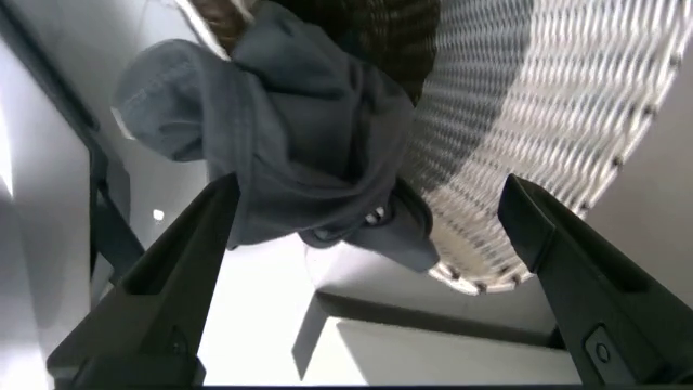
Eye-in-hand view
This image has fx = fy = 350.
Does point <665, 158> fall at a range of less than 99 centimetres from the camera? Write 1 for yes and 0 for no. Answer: 1
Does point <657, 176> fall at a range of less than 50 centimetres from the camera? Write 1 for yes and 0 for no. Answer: 0
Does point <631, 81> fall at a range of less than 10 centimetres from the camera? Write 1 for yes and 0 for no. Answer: 0
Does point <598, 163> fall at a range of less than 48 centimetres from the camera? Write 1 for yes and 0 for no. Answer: 1
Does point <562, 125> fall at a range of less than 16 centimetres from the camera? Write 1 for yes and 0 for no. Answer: 0
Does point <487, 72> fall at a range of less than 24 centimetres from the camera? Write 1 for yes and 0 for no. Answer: 0
